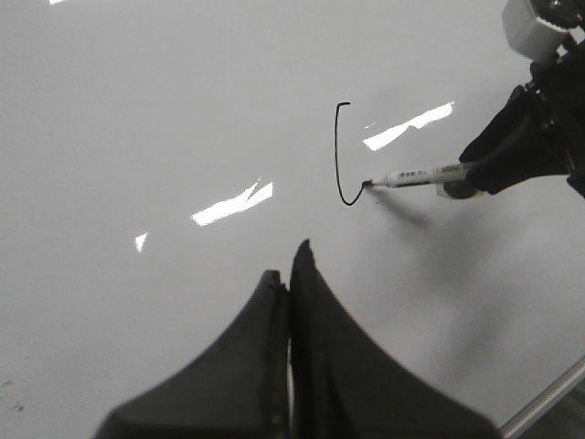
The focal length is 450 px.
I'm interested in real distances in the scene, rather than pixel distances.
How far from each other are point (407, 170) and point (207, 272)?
8.28 inches

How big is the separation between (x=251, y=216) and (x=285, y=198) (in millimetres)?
34

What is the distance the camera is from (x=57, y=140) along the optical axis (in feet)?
1.084

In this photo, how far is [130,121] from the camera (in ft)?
1.148

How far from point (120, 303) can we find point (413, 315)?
9.90 inches

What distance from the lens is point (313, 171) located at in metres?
0.398

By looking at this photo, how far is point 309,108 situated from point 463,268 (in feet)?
0.702

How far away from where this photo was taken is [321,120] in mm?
407

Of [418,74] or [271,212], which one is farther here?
[418,74]

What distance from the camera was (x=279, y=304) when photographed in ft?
0.360

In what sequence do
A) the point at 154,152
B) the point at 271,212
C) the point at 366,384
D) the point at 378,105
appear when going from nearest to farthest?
1. the point at 366,384
2. the point at 154,152
3. the point at 271,212
4. the point at 378,105

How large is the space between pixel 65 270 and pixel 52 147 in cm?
8.9

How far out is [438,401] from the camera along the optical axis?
6.3 cm

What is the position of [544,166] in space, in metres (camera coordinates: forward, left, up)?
(0.316, -0.176, 0.023)

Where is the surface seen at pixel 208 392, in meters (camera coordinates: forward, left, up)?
(0.062, 0.012, -0.027)

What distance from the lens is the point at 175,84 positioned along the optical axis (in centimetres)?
36.7

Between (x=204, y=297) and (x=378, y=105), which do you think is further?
(x=378, y=105)

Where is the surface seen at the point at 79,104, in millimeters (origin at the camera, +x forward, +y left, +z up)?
(339, 160, 71)

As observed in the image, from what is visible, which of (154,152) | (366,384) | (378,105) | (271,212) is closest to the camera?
(366,384)

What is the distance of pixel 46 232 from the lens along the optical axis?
319 millimetres

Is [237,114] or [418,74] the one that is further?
[418,74]

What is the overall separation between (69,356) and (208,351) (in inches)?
11.12

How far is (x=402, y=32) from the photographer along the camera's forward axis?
0.448 metres
